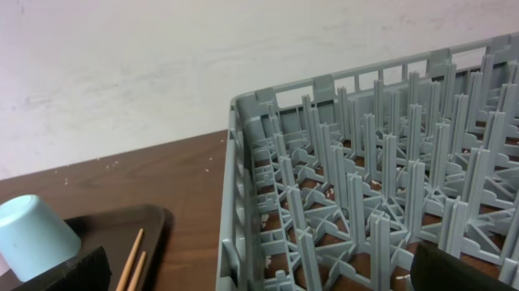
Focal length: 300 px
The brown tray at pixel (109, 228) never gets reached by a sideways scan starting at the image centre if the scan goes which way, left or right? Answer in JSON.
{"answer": "right"}
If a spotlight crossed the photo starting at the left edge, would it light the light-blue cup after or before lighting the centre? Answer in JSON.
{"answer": "before"}
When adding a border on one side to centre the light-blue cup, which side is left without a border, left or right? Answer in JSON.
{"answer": "right"}
